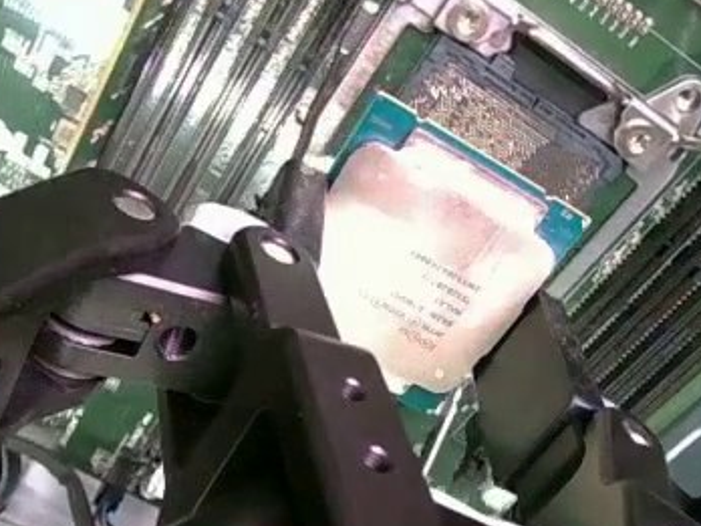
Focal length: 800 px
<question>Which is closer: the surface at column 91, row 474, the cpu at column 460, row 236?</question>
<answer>cpu at column 460, row 236</answer>
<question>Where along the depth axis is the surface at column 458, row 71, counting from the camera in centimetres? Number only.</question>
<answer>17.7</answer>
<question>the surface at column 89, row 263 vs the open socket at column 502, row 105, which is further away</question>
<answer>open socket at column 502, row 105</answer>
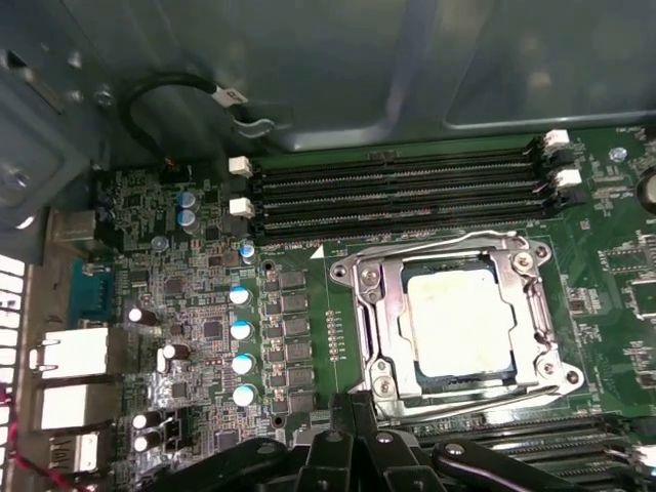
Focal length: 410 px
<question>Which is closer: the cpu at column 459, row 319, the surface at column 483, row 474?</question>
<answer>surface at column 483, row 474</answer>
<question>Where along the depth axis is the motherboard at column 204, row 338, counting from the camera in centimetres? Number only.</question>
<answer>17.8</answer>
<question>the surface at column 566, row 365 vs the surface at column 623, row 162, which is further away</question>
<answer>surface at column 623, row 162</answer>
